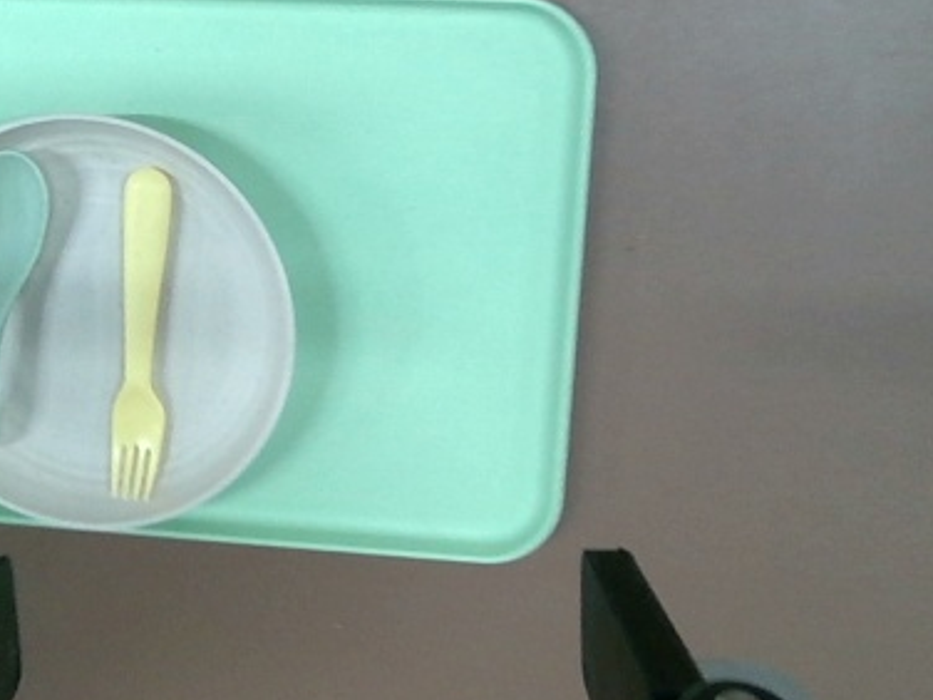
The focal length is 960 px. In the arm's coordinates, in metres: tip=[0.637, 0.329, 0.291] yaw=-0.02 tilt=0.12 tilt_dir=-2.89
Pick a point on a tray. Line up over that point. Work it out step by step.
Tray: pixel (403, 132)
Where the gripper would land: (408, 253)
Gap right in the image: about -0.003 m
Gap up in the image: about 0.056 m
Image right, in the arm's axes = (cos(yaw), sin(yaw)) = (cos(-0.02), sin(-0.02)) = (1.000, -0.020)
Image up, in the arm's axes = (-sin(yaw), cos(yaw)) = (0.020, 1.000)
Move = gap right * image right + gap up * image up = -0.003 * (1.000, -0.020) + 0.056 * (0.020, 1.000) = (-0.002, 0.056) m
Target = tip + move = (0.637, 0.329) + (-0.002, 0.056) = (0.635, 0.385) m
Length of the move = sqrt((-0.002)^2 + 0.056^2) = 0.056 m
Already lined up (within 0.02 m)? 0.056 >= 0.02, so no
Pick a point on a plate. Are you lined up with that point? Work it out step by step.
Plate: pixel (227, 331)
Where the gripper would land: (408, 253)
Gap right in the image: about -0.086 m
Gap up in the image: about -0.039 m
Image right, in the arm's axes = (cos(yaw), sin(yaw)) = (cos(-0.02), sin(-0.02)) = (1.000, -0.020)
Image up, in the arm's axes = (-sin(yaw), cos(yaw)) = (0.020, 1.000)
Move = gap right * image right + gap up * image up = -0.086 * (1.000, -0.020) + (-0.039) * (0.020, 1.000) = (-0.087, -0.037) m
Target = tip + move = (0.637, 0.329) + (-0.087, -0.037) = (0.550, 0.292) m
Length of the move = sqrt((-0.087)^2 + (-0.037)^2) = 0.095 m
Lined up (within 0.02 m)? 0.095 >= 0.02, so no
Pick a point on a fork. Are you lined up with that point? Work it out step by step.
Fork: pixel (140, 423)
Where the gripper would land: (408, 253)
Gap right in the image: about -0.129 m
Gap up in the image: about -0.084 m
Image right, in the arm's axes = (cos(yaw), sin(yaw)) = (cos(-0.02), sin(-0.02)) = (1.000, -0.020)
Image up, in the arm's axes = (-sin(yaw), cos(yaw)) = (0.020, 1.000)
Move = gap right * image right + gap up * image up = -0.129 * (1.000, -0.020) + (-0.084) * (0.020, 1.000) = (-0.131, -0.081) m
Target = tip + move = (0.637, 0.329) + (-0.131, -0.081) = (0.506, 0.248) m
Length of the move = sqrt((-0.131)^2 + (-0.081)^2) = 0.154 m
Lined up (within 0.02 m)? 0.154 >= 0.02, so no
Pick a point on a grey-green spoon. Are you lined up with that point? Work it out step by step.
Grey-green spoon: pixel (13, 189)
Where the gripper would land: (408, 253)
Gap right in the image: about -0.181 m
Gap up in the image: about 0.031 m
Image right, in the arm's axes = (cos(yaw), sin(yaw)) = (cos(-0.02), sin(-0.02)) = (1.000, -0.020)
Image up, in the arm's axes = (-sin(yaw), cos(yaw)) = (0.020, 1.000)
Move = gap right * image right + gap up * image up = -0.181 * (1.000, -0.020) + 0.031 * (0.020, 1.000) = (-0.180, 0.035) m
Target = tip + move = (0.637, 0.329) + (-0.180, 0.035) = (0.457, 0.364) m
Length of the move = sqrt((-0.180)^2 + 0.035^2) = 0.183 m
Lined up (within 0.02 m)? 0.183 >= 0.02, so no
